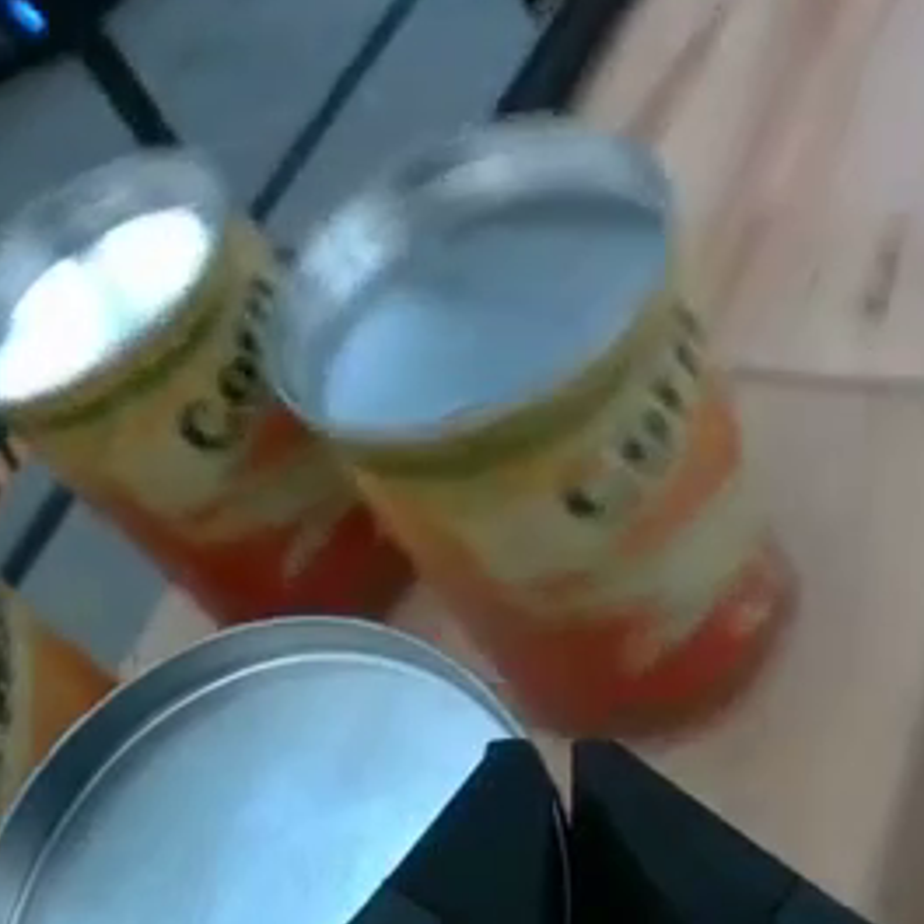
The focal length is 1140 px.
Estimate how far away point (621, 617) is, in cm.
19.5
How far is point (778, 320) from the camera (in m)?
0.343
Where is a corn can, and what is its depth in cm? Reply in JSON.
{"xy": [505, 386], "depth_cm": 15.8}
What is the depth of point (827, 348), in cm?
32.9
